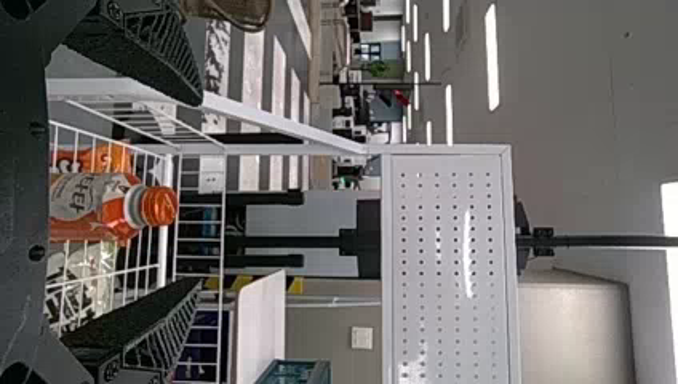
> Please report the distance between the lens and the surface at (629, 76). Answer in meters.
2.06m
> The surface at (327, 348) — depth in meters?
2.09m
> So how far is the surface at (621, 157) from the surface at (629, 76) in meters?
0.49m
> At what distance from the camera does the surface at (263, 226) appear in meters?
2.22m
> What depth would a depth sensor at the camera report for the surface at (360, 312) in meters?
2.08m
